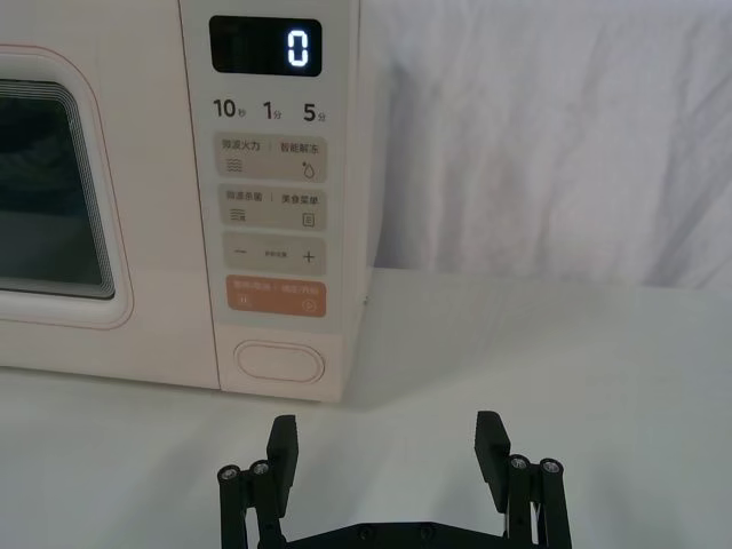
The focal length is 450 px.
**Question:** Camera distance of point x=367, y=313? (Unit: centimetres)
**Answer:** The depth is 42.2 cm.

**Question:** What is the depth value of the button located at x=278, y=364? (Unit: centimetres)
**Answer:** Maybe 28.0 cm.

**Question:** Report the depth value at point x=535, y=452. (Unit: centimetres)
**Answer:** 28.0 cm.

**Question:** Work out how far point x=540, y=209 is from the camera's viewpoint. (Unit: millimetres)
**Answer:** Point x=540, y=209 sits about 562 mm away.

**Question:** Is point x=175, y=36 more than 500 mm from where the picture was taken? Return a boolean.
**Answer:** false

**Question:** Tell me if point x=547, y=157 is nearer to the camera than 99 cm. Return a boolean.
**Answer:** true

